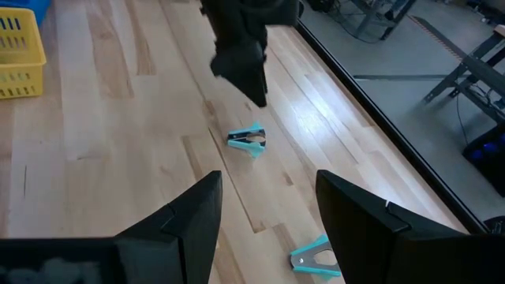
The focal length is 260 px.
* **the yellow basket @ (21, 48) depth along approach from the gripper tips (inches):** 10.7
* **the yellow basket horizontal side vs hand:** left
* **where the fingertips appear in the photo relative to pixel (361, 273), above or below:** above
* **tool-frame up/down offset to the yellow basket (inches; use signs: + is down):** -2.0
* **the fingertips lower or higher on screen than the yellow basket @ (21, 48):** lower
